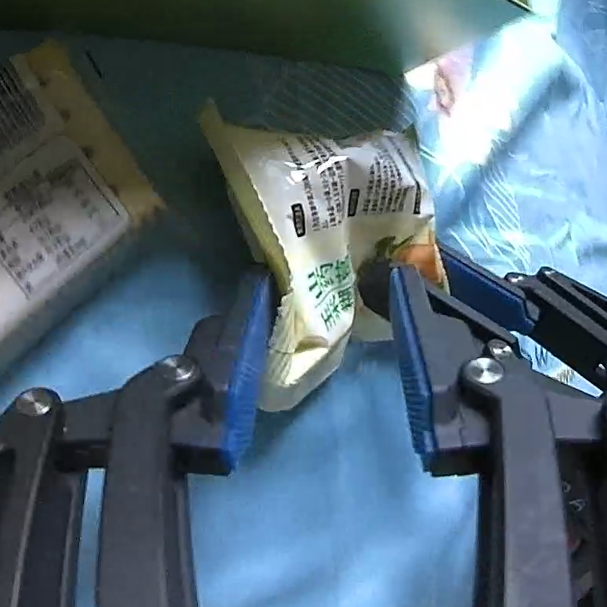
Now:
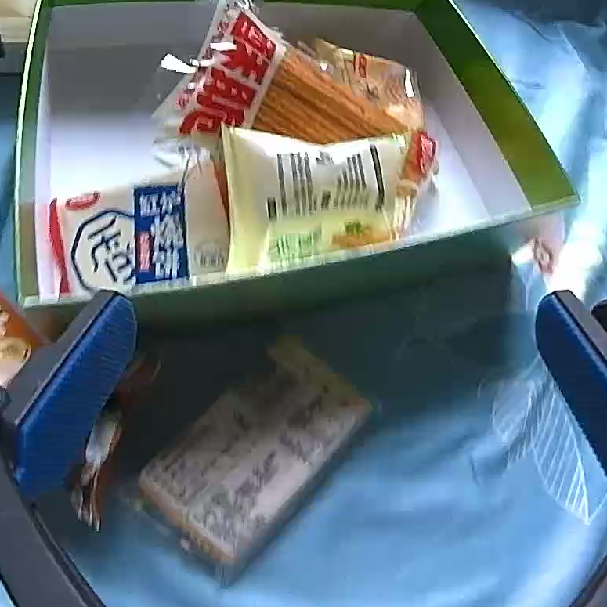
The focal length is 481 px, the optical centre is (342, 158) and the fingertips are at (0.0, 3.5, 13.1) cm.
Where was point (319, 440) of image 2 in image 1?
[53, 245]
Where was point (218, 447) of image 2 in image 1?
out of view
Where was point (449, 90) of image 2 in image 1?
out of view
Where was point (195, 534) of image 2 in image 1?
out of view
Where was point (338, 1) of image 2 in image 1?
out of view
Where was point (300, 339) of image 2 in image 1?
[69, 53]
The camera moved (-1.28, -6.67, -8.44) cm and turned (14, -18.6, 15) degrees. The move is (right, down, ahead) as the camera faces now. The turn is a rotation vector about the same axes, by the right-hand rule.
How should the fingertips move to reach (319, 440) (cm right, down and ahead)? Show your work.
Same point in image 1: (53, 245)
Lens distortion: too large to triangulate
Estimated depth: about 17.9 cm
Right of the camera: about -1.0 cm
Down from the camera: about 12.0 cm
Offset = (right, down, depth) - fingertips = (-1.0, 12.0, 17.9) - (0.0, 3.5, 13.1) = (-1.0, 8.5, 4.8) cm
Would the fingertips close on that exact spot? no
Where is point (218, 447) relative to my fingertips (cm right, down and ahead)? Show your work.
Same point in image 1: out of view, so can't triangulate
Estimated depth: about 16.5 cm
Right of the camera: about -5.0 cm
Down from the camera: about 11.7 cm
Offset = (right, down, depth) - fingertips = (-5.0, 11.7, 16.5) - (0.0, 3.5, 13.1) = (-5.0, 8.2, 3.4) cm
Would the fingertips close on that exact spot? no
